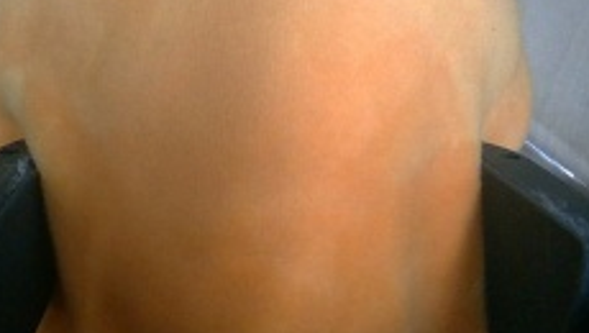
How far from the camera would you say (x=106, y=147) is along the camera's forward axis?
3.17 inches

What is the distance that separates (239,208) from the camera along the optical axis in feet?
0.263

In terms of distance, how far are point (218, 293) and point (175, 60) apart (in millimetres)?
35

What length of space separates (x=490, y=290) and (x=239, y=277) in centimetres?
4.0

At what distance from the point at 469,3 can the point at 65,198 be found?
0.073m

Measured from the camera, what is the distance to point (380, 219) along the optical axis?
0.282 feet

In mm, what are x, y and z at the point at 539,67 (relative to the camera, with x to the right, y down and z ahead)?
(77, -32, 194)

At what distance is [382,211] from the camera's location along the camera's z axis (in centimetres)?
8.6

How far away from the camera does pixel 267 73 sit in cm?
8.1

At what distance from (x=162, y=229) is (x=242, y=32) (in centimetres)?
3.1

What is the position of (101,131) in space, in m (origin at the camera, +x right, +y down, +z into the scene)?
(-0.029, -0.005, 0.080)

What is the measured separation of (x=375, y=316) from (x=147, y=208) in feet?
0.123

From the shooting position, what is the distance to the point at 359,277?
0.085 meters

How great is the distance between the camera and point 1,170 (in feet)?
0.259

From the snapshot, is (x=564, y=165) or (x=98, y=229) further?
(x=564, y=165)

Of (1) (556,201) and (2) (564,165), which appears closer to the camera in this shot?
(1) (556,201)

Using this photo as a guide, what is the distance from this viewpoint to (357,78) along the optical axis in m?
0.084

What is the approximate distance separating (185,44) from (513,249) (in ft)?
0.185

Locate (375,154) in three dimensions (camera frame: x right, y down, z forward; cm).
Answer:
(1.1, -0.2, 8.5)

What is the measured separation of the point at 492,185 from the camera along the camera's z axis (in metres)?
0.091

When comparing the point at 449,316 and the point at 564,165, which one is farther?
the point at 564,165
